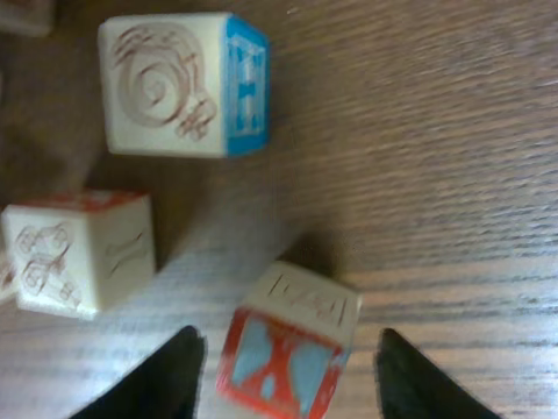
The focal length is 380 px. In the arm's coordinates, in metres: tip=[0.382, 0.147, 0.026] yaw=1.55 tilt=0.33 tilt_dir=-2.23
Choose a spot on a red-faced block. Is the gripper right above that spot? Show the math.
Red-faced block: at (285, 349)
Spot straight below the gripper: (289, 339)
Error right in the picture: about -0.001 m
Error up in the picture: about -0.003 m
Picture right, in the arm's axes = (cos(yaw), sin(yaw)) = (cos(1.55), sin(1.55)) = (0.021, 1.000)
Picture up, in the arm's axes = (-sin(yaw), cos(yaw)) = (-1.000, 0.021)
Move = error right * picture right + error up * picture up = -0.001 * (0.021, 1.000) + (-0.003) * (-1.000, 0.021) = (0.003, -0.001) m
Goal = tip + move = (0.382, 0.147) + (0.003, -0.001) = (0.385, 0.146) m
Length of the move = sqrt(0.003^2 + (-0.001)^2) = 0.003 m
Lined up (within 0.02 m)? 0.003 < 0.02, so yes
